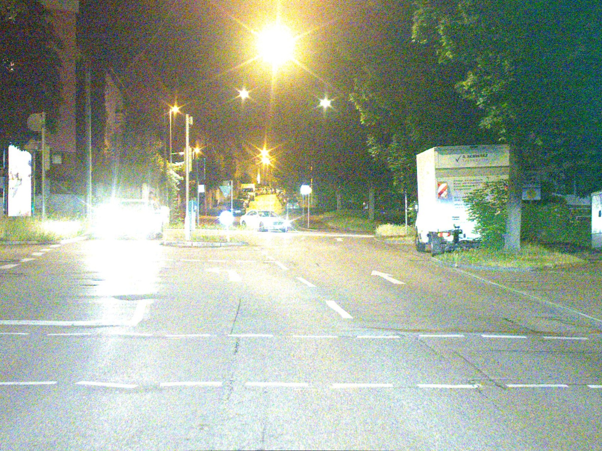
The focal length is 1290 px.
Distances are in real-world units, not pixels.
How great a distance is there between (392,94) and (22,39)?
1676 centimetres

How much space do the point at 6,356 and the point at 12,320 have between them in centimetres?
379

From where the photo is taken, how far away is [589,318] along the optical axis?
57.3ft

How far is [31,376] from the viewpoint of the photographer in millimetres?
11173

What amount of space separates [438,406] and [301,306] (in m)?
9.43

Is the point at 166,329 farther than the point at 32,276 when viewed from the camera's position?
No

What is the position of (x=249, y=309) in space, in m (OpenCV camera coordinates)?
(-0.73, 1.18, 18.21)

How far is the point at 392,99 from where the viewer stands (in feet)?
159

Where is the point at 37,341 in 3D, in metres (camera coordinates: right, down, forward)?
(-2.82, 1.24, 13.77)

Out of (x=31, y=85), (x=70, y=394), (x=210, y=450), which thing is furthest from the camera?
(x=31, y=85)

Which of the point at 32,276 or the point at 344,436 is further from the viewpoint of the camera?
the point at 32,276

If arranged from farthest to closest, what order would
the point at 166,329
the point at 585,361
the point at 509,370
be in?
1. the point at 166,329
2. the point at 585,361
3. the point at 509,370

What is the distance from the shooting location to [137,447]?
7908 mm

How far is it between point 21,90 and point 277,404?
44019mm

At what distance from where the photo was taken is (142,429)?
859 centimetres

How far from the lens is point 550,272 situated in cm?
2701

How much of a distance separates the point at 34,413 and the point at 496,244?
24690 millimetres

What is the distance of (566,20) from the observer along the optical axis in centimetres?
2876

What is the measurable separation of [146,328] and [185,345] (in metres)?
1.74

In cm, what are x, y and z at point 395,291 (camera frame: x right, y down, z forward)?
(160, 112, 2193)

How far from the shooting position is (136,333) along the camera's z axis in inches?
581

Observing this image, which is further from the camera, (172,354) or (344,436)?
(172,354)

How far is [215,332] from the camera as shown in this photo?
48.9 ft
